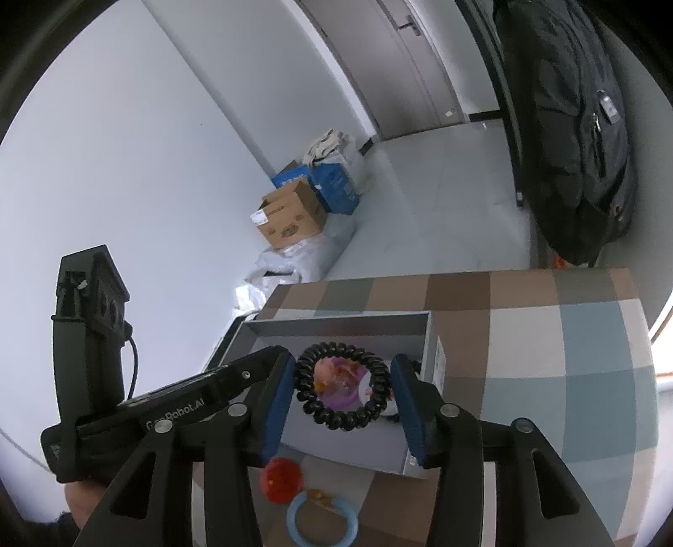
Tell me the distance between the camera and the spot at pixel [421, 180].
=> 129.6 centimetres.
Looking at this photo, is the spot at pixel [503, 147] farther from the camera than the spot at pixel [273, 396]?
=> Yes.
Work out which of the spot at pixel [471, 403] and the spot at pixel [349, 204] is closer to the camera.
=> The spot at pixel [471, 403].
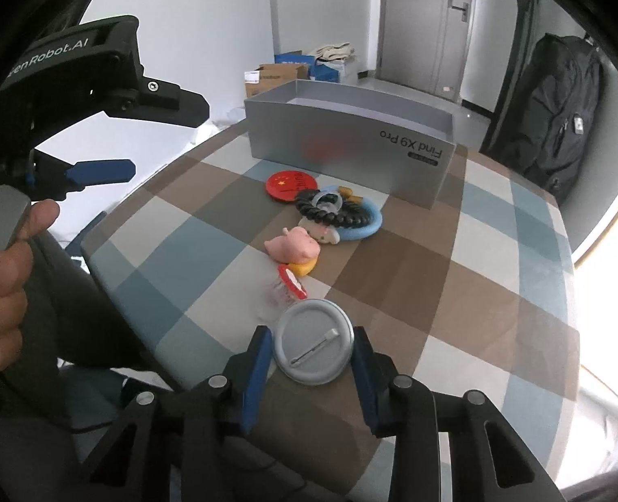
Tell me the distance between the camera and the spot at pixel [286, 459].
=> 8.3 centimetres.
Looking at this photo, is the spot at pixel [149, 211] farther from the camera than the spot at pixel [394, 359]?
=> Yes.
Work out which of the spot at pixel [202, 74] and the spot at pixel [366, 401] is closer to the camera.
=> The spot at pixel [366, 401].
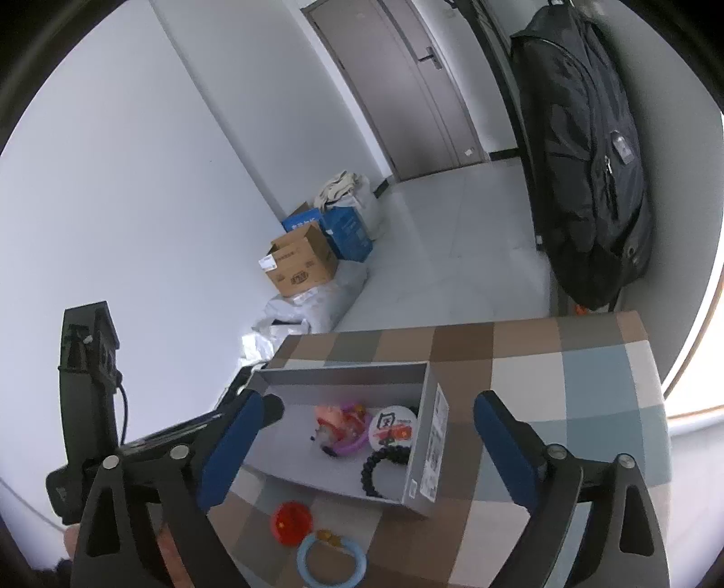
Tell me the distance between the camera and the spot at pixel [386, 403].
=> 22.6 centimetres.
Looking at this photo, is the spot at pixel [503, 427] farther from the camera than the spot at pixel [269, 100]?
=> No.
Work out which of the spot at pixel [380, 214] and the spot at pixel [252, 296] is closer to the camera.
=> The spot at pixel [252, 296].
